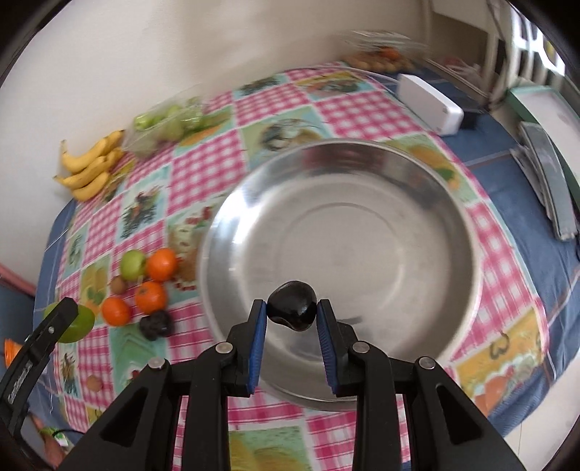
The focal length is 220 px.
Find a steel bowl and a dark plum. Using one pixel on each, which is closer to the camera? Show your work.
Steel bowl: at (363, 203), depth ≈ 20.3 cm
Dark plum: at (292, 310), depth ≈ 11.4 cm
Compare the depths: 11.4 < 20.3
Closer to the camera: dark plum
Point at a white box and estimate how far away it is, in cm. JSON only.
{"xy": [430, 103], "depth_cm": 20.5}
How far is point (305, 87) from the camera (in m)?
0.325
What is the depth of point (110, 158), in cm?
36.8
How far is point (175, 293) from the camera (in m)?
0.212
